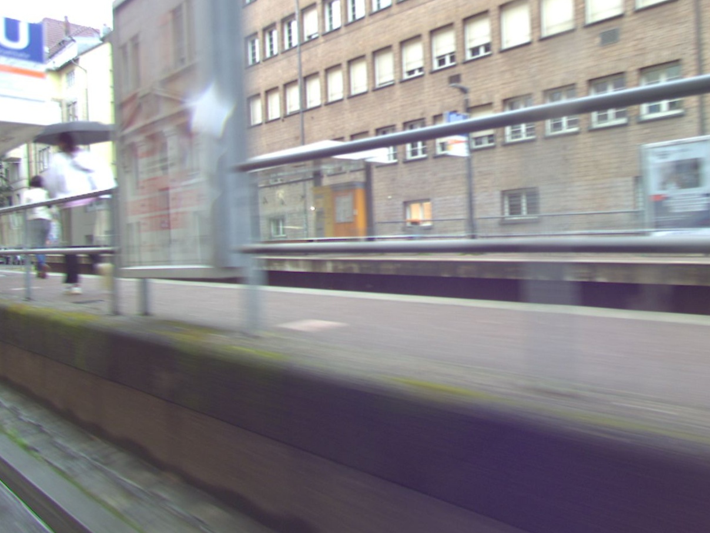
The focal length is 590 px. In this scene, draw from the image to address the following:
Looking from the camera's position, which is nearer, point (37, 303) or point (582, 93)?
point (582, 93)

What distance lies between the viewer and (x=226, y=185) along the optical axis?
3.27 metres

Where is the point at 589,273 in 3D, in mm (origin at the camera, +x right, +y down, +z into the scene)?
(4068, 115, 9796)

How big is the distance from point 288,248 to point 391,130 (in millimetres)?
927

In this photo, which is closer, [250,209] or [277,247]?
[277,247]

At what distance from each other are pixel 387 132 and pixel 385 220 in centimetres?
34

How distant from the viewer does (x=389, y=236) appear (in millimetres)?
2193

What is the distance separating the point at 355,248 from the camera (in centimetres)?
251

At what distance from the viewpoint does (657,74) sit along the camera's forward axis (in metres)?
1.52

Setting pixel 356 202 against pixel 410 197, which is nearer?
pixel 410 197

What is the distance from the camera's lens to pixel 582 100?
1.71 metres

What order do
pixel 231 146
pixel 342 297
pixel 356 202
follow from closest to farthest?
pixel 356 202 < pixel 231 146 < pixel 342 297

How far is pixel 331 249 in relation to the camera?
2.62 meters

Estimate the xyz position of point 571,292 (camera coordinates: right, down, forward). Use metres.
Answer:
(4.13, 0.48, 10.79)

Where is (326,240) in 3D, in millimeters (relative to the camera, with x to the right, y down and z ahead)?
(-122, -112, 2623)

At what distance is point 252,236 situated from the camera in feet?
10.8

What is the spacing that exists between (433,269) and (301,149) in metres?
9.87

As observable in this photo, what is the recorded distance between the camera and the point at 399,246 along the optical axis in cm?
236

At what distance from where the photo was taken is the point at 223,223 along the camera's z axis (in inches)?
131

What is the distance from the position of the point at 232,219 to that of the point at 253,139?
17.2 inches

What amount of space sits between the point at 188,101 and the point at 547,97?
237 cm

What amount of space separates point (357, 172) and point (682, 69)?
1233 mm

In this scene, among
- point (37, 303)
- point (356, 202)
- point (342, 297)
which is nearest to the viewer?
point (356, 202)
